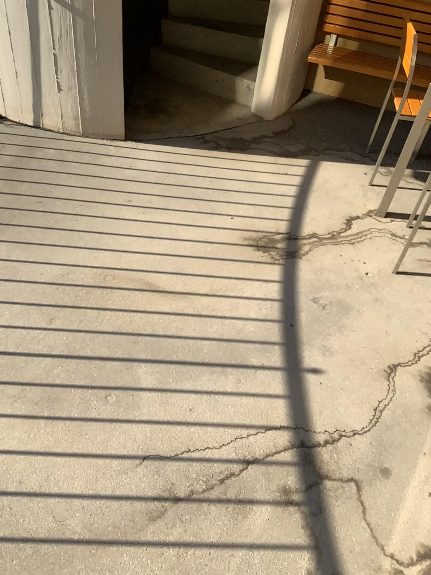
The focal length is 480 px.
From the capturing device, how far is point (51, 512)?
1.37m

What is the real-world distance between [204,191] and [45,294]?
1.12 m

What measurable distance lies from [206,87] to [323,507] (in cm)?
318

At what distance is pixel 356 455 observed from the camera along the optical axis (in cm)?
162

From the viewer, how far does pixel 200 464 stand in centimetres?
153

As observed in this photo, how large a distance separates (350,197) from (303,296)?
97cm

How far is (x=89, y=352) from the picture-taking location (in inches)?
70.9

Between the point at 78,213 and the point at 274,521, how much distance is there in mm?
1685

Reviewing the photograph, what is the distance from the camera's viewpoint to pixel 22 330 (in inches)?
72.6

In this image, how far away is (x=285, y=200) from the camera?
8.97 feet

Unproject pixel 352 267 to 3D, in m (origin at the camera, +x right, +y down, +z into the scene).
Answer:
(0.67, -0.09, 2.36)

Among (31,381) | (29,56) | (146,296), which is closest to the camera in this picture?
(31,381)

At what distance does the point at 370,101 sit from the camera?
12.7 feet

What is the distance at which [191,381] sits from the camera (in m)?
1.76

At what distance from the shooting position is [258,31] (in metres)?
3.71

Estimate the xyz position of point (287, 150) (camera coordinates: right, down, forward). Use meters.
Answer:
(0.47, -0.90, 3.21)

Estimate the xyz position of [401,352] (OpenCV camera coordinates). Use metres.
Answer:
(0.77, 0.28, 1.99)

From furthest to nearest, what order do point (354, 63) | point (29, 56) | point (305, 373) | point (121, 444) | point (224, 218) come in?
point (354, 63)
point (29, 56)
point (224, 218)
point (305, 373)
point (121, 444)

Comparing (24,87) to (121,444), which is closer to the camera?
(121,444)

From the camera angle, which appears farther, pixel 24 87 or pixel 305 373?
pixel 24 87

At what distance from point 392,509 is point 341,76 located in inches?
125

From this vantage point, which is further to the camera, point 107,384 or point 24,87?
point 24,87

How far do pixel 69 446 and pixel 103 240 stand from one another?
3.46 feet
